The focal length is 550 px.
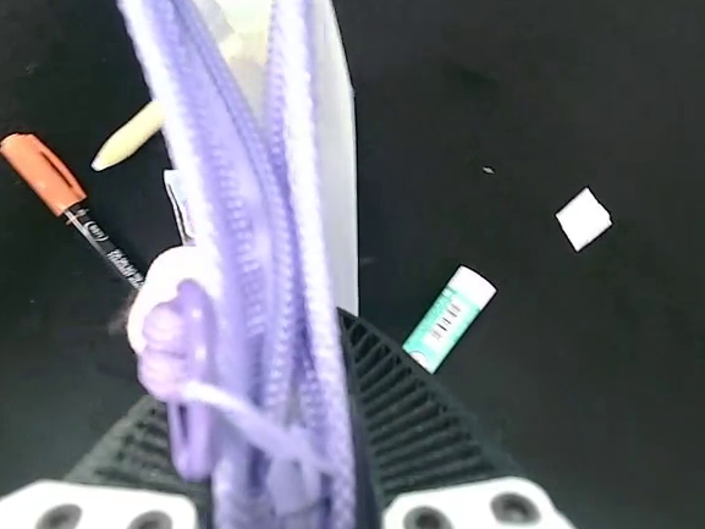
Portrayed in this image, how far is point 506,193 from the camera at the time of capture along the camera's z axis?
0.287 metres

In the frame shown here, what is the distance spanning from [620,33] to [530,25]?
0.155 feet

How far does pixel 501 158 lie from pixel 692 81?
109 millimetres

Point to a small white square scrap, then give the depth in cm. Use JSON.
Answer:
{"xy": [584, 220], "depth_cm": 29.3}

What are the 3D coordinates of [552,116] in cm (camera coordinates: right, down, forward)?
(10.3, -7.6, 28.6)

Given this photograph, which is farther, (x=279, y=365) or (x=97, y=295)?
(x=97, y=295)

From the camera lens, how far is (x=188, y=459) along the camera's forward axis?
0.286 feet

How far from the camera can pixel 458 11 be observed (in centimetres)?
27.5

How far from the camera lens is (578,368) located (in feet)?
0.986

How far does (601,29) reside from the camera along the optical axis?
28.4 cm

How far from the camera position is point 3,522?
2.84 inches

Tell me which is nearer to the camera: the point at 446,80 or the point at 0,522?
the point at 0,522

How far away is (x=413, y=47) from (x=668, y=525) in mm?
295

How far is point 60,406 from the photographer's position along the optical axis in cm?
27.1

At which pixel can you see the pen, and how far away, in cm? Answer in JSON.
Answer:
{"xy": [137, 142], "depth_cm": 25.8}

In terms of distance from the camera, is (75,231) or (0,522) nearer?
(0,522)

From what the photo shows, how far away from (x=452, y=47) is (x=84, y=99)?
18.1cm

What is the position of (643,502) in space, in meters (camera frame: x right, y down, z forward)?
(0.159, 0.131, 0.312)

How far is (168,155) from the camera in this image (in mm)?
265
